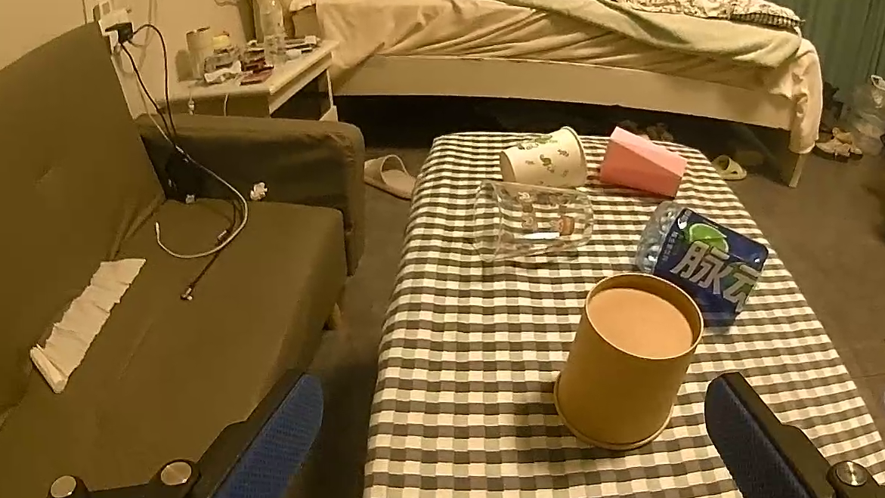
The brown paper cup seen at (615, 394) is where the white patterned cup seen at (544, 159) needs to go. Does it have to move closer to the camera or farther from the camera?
closer
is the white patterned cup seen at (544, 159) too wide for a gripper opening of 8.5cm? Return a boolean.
false
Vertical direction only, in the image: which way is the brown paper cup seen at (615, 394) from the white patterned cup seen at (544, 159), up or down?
down
